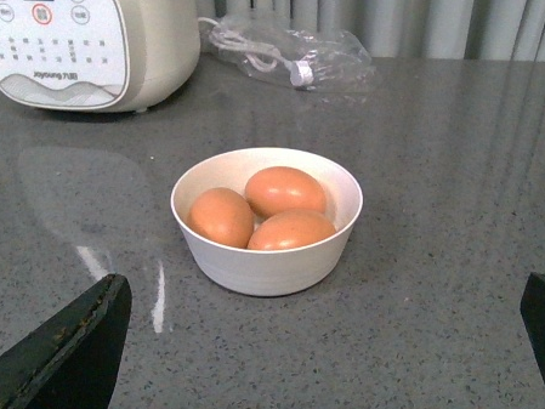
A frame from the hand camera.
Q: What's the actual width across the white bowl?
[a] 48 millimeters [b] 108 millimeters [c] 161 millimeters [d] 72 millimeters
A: [b] 108 millimeters
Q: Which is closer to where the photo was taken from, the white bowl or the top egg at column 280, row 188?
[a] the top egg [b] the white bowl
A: [b] the white bowl
